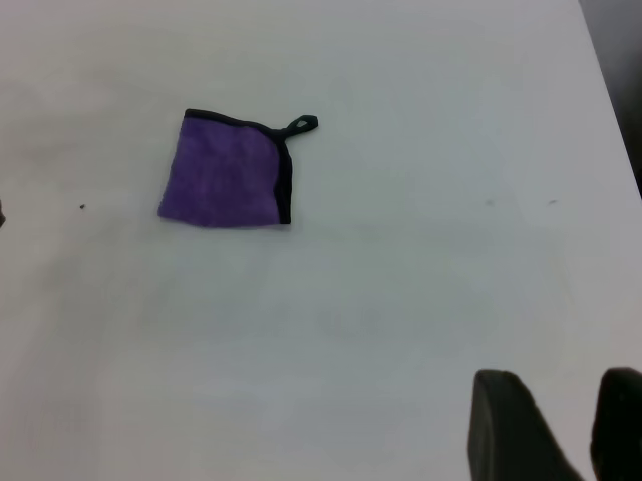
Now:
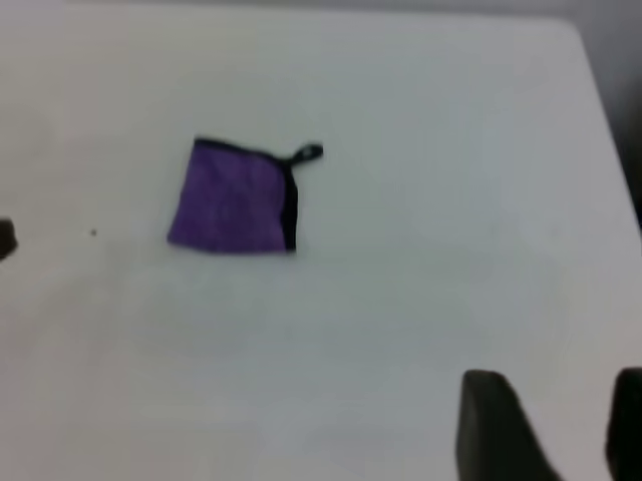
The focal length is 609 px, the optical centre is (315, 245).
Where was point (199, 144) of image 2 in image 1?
[190, 116]
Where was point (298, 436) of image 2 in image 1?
[294, 411]
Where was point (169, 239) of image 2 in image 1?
[160, 215]
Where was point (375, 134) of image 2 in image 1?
[371, 106]
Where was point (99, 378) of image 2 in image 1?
[91, 355]
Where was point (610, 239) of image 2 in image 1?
[611, 211]
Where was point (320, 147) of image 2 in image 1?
[315, 119]
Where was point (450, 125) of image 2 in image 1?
[448, 96]
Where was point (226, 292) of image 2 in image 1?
[219, 267]
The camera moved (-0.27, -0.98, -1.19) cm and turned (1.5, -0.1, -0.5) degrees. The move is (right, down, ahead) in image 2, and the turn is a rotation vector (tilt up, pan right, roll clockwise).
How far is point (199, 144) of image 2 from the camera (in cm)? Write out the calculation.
In image 1: (190, 116)
Lens distortion: small
With the camera's turn undone = (190, 116) rotated by (-1.5, 0.1, 0.5) degrees = (193, 132)
Shift in y = 132 − 144 = -12 px
Pixels from centre = 132 − 245 = -113 px
Depth = (focal length × move down − pixels from centre × move ahead) / shift = (609 × (-0.98) − (-113) × (-1.19)) / (-12) = (-596.82 − 134.47) / (-12) = -731.29 / (-12) = 60.9 cm
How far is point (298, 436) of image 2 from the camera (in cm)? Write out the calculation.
In image 1: (294, 411)
Lens distortion: small
With the camera's turn undone = (294, 411) rotated by (-1.5, 0.1, 0.5) degrees = (293, 428)
Shift in y = 428 − 436 = -8 px, too small to triangulate
Estimated depth ≈ 47.9 cm
